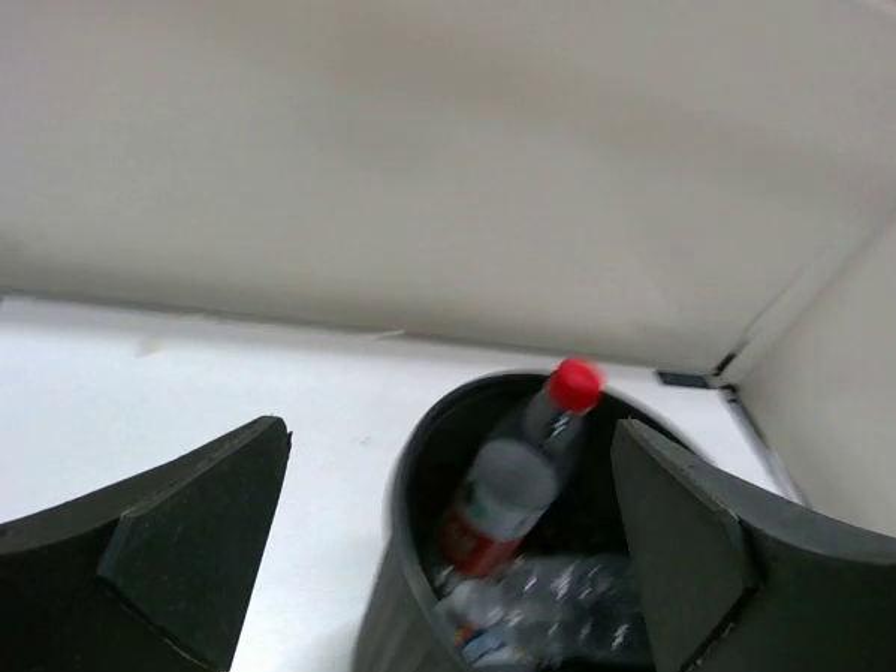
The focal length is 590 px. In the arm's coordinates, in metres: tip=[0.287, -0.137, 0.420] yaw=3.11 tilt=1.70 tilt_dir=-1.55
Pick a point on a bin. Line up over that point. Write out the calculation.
Bin: pixel (386, 599)
Going straight down, the gripper lands: below the image
Offset right in the image: about 0.034 m
Offset up in the image: about 0.059 m
Image right, in the arm's axes = (cos(yaw), sin(yaw)) = (cos(3.11), sin(3.11)) = (-1.000, 0.032)
Image up, in the arm's axes = (-sin(yaw), cos(yaw)) = (-0.032, -1.000)
Move = offset right * image right + offset up * image up = 0.034 * (-1.000, 0.032) + 0.059 * (-0.032, -1.000) = (-0.036, -0.058) m
New position = tip + move = (0.287, -0.137) + (-0.036, -0.058) = (0.251, -0.195) m
Distance to move = sqrt((-0.036)^2 + (-0.058)^2) = 0.068 m
Lined up before moving (within 0.02 m)? 0.068 >= 0.02, so no
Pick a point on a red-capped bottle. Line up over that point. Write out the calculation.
Red-capped bottle: pixel (506, 482)
Going straight down, the gripper lands: below the image
Offset right in the image: about 0.102 m
Offset up in the image: about 0.142 m
Image right, in the arm's axes = (cos(yaw), sin(yaw)) = (cos(3.11), sin(3.11)) = (-1.000, 0.032)
Image up, in the arm's axes = (-sin(yaw), cos(yaw)) = (-0.032, -1.000)
Move = offset right * image right + offset up * image up = 0.102 * (-1.000, 0.032) + 0.142 * (-0.032, -1.000) = (-0.107, -0.139) m
New position = tip + move = (0.287, -0.137) + (-0.107, -0.139) = (0.180, -0.276) m
Distance to move = sqrt((-0.107)^2 + (-0.139)^2) = 0.175 m
Lined up before moving (within 0.02 m)? 0.175 >= 0.02, so no
